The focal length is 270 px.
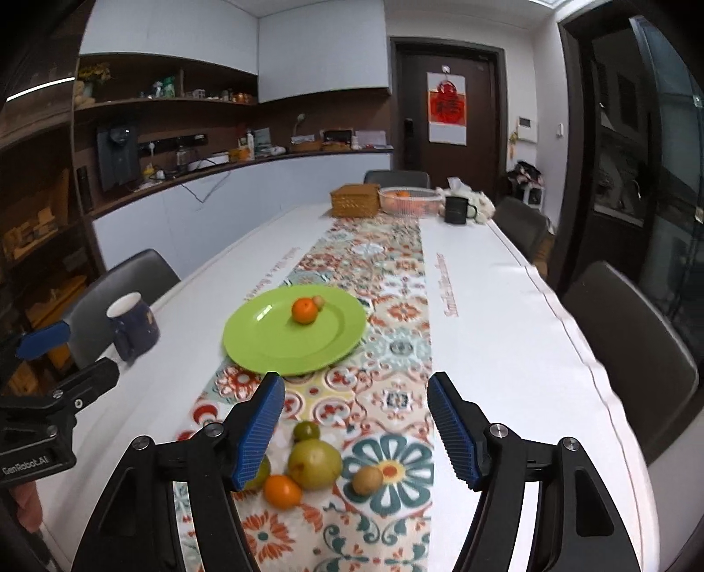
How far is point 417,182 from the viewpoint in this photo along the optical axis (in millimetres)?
1296

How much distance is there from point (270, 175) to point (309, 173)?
0.294 m

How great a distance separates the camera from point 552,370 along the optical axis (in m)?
0.304

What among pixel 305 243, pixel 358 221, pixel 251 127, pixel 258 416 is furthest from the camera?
pixel 251 127

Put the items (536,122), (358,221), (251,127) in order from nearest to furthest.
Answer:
(358,221) → (536,122) → (251,127)

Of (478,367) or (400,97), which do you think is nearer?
(478,367)

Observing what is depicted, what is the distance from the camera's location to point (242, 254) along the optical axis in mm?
708

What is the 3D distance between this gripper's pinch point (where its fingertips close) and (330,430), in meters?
0.168

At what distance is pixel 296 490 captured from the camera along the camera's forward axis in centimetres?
18.5

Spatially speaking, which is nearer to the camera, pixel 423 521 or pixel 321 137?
pixel 423 521

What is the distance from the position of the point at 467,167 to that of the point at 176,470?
2.562 meters

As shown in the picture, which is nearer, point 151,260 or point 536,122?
point 151,260

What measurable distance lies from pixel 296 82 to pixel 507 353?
2.157m

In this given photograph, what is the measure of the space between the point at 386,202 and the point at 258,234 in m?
0.481

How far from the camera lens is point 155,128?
1.047 meters

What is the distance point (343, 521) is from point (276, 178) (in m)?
2.156

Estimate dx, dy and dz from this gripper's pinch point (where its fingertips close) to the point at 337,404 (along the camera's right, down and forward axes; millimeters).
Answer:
(-22, 78, 163)

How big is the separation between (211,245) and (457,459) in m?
1.520

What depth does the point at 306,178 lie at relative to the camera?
6.282 feet

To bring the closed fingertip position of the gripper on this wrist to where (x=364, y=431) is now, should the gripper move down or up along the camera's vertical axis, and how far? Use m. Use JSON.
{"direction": "down", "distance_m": 0.097}

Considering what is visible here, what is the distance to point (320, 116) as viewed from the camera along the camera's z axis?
1850mm

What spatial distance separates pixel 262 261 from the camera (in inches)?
25.81

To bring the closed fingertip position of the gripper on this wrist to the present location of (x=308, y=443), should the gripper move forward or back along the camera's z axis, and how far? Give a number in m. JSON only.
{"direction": "forward", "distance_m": 0.078}

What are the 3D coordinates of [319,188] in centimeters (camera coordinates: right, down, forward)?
(-28.0, -87.7, 194.8)

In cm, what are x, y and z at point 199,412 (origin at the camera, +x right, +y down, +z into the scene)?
(-19.2, 13.4, 27.5)

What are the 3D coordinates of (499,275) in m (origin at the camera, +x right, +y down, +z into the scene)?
(0.322, -0.063, 0.549)

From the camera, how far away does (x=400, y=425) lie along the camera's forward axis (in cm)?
26.5
